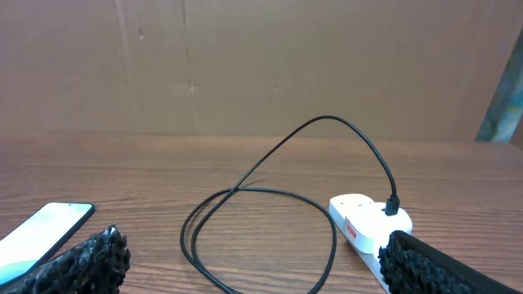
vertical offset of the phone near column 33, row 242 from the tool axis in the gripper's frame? down: 0.170 m
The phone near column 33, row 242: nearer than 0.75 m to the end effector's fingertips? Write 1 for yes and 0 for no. 1
